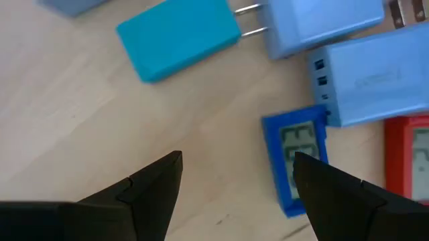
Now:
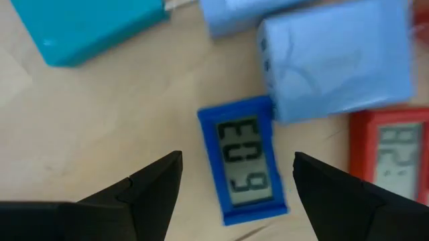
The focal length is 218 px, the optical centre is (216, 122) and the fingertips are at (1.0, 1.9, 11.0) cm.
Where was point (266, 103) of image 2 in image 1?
[321, 111]
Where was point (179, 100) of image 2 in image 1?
[243, 110]
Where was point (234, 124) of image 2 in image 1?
[293, 129]
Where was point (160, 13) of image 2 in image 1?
[235, 39]
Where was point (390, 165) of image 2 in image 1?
[424, 162]
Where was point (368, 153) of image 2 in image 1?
[405, 151]
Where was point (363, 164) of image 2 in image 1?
[401, 161]
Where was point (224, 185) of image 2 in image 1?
[285, 181]
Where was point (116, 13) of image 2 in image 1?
[204, 40]
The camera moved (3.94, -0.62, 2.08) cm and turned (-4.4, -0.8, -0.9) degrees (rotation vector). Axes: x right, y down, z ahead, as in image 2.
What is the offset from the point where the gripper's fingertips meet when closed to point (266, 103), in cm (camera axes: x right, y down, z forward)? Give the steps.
Same point in image 1: (321, 111)
Lens distortion: small
Corrected for the turn = (321, 111) rotated by (4.4, 0.8, 0.9) degrees = (326, 96)
Disparity in x = 326 - 266 = 60 px
Pixels from centre = 326 - 216 = 110 px
Depth = (focal length * move right - pixels from centre * move ahead) / disparity = (218 * 3.94 - 110 * 2.08) / 60 = (858.92 - 228.8) / 60 = 630.12 / 60 = 10.5 cm
Right of the camera = (x - centre x) * depth / focal length = (266 - 216) * 10.5 / 218 = 2.4 cm
Down from the camera = (y - centre y) * depth / focal length = (103 - 122) * 10.5 / 218 = -0.9 cm
From the fingertips = (right, down, depth) - fingertips = (2.4, -0.9, 10.5) - (1.0, 1.9, 11.0) = (1.4, -2.8, -0.5) cm
Between the fingers? no
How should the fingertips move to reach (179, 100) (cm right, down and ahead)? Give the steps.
Same point in image 1: (243, 110)
Lens distortion: small
Corrected for the turn = (243, 110) rotated by (4.4, 0.8, 0.9) degrees = (247, 94)
Disparity in x = 247 - 179 = 68 px
Pixels from centre = 247 - 216 = 31 px
Depth = (focal length * move right - pixels from centre * move ahead) / disparity = (218 * 3.94 - 31 * 2.08) / 68 = (858.92 - 64.48) / 68 = 794.44 / 68 = 11.7 cm
Right of the camera = (x - centre x) * depth / focal length = (179 - 216) * 11.7 / 218 = -2.0 cm
Down from the camera = (y - centre y) * depth / focal length = (100 - 122) * 11.7 / 218 = -1.2 cm
From the fingertips = (right, down, depth) - fingertips = (-2.0, -1.2, 11.7) - (1.0, 1.9, 11.0) = (-3.0, -3.1, 0.7) cm
Between the fingers? no
